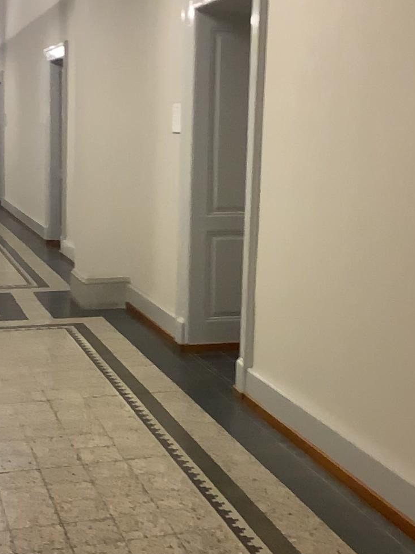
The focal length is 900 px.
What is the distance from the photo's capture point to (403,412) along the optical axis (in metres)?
3.68

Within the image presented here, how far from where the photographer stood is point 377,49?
3.78 meters

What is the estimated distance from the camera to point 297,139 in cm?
459

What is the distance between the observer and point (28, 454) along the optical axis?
4.22 m

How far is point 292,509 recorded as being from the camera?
372cm

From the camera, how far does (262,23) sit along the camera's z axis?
4928 mm

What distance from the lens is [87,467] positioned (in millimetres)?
4112

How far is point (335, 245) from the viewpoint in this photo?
4219 millimetres

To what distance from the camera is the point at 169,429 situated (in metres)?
4.69
